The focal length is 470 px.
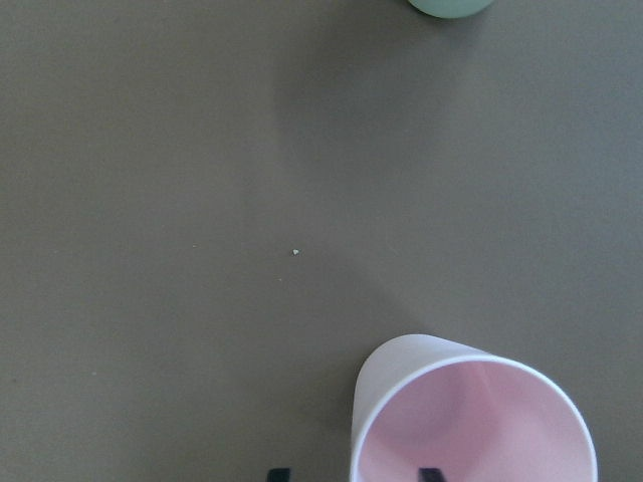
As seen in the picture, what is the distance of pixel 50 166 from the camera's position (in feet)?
0.712

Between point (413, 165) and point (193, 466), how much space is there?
0.580 ft

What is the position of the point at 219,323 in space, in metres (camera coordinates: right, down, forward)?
(-0.048, 0.038, 0.220)

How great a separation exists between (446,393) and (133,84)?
0.680 ft

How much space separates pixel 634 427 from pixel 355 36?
9.22 inches

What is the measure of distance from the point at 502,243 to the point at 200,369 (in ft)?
0.512

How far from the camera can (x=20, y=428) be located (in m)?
0.217

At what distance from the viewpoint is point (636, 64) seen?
0.227 meters

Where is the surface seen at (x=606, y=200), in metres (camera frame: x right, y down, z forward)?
(0.138, -0.021, 0.227)

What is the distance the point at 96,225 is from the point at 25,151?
4.8 cm

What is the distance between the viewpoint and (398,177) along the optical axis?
223 millimetres

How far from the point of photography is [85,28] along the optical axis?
0.217 metres

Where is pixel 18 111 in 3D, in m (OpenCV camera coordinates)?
(-0.141, -0.061, 0.216)

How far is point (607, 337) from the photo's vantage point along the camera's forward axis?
22.8 cm

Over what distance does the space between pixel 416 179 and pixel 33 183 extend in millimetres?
179

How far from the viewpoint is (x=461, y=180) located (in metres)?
0.224

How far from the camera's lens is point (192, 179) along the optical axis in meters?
0.219

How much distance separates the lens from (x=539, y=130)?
0.226 metres
